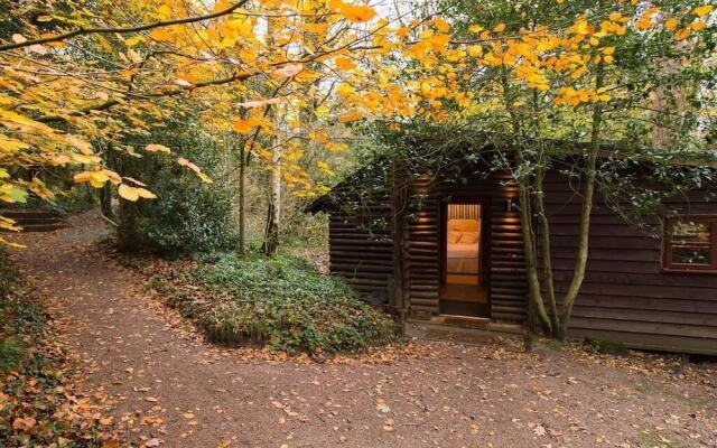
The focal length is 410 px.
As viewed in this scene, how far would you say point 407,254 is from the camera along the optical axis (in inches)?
396

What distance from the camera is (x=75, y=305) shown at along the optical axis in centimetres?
728

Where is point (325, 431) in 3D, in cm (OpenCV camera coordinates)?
(-35, 222, 437)

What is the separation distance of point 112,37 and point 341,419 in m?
7.45

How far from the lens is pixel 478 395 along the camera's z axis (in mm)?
5613

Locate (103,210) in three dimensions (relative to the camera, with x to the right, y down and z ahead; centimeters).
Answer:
(-932, -51, 1496)

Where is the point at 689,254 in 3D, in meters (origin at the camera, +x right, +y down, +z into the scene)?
(6.44, 0.60, 7.96)

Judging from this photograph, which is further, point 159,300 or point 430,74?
point 159,300

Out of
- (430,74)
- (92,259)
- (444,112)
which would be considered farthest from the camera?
(92,259)

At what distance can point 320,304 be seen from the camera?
7988 millimetres

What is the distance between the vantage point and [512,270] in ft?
30.7

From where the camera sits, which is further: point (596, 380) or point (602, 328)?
point (602, 328)

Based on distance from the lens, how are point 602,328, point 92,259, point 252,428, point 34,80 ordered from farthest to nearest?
point 92,259 > point 602,328 > point 252,428 > point 34,80

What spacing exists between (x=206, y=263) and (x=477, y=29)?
7.79 meters

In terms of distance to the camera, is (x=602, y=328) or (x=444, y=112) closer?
(x=444, y=112)

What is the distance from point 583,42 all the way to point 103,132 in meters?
6.30

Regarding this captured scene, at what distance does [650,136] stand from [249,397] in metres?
8.50

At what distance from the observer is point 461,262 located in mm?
12516

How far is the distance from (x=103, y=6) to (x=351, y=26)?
16.4 ft

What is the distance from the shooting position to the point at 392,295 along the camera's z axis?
946 centimetres

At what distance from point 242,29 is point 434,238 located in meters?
8.36

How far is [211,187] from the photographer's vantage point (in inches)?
419

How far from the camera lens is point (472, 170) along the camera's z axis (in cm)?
956
